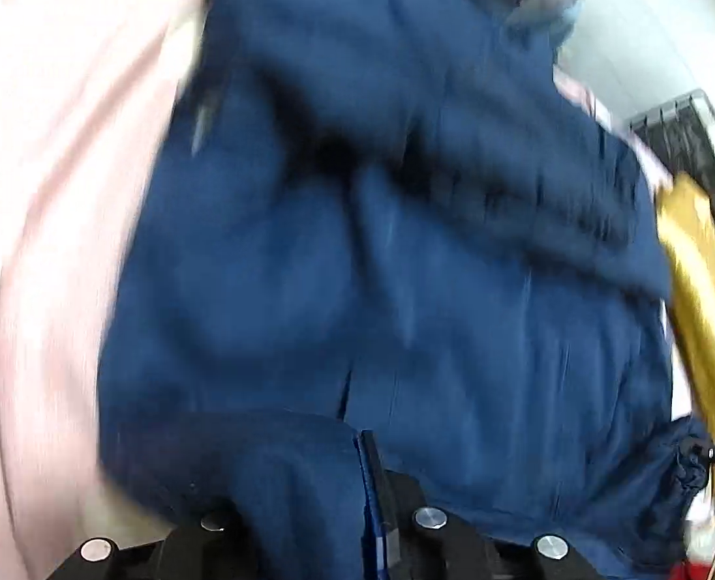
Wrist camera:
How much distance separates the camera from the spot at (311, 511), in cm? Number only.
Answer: 7.5
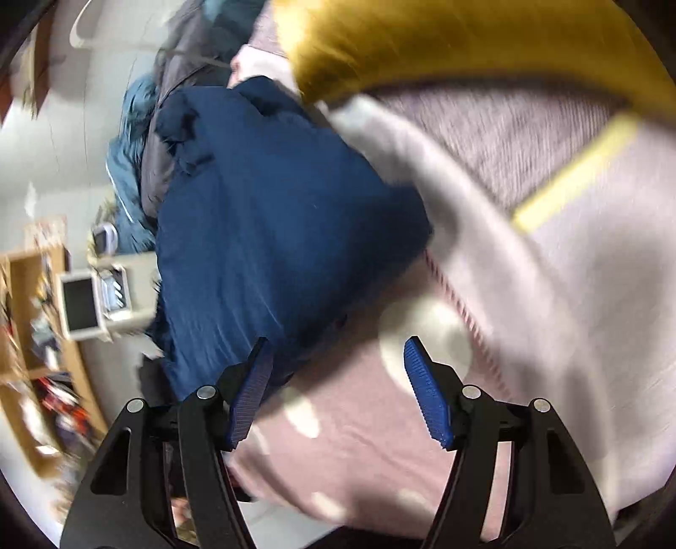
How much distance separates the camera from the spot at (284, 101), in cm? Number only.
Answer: 16.9
